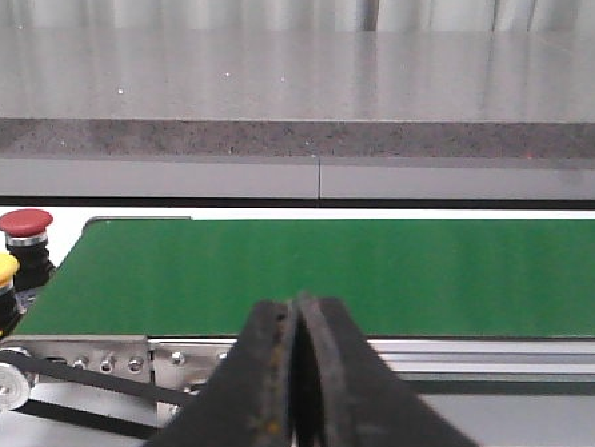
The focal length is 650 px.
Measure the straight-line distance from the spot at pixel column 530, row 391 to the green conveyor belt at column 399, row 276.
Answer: Estimated: 10.9 centimetres.
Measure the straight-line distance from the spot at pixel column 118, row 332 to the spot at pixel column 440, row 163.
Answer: Estimated: 41.5 centimetres.
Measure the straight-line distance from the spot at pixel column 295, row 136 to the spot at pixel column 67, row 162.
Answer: Estimated: 23.5 centimetres.
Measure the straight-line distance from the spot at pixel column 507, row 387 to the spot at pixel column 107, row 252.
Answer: Estimated: 27.3 centimetres.
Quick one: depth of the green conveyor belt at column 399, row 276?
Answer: Its depth is about 40.9 centimetres.
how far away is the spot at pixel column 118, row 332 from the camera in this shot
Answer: Roughly 35.2 centimetres.
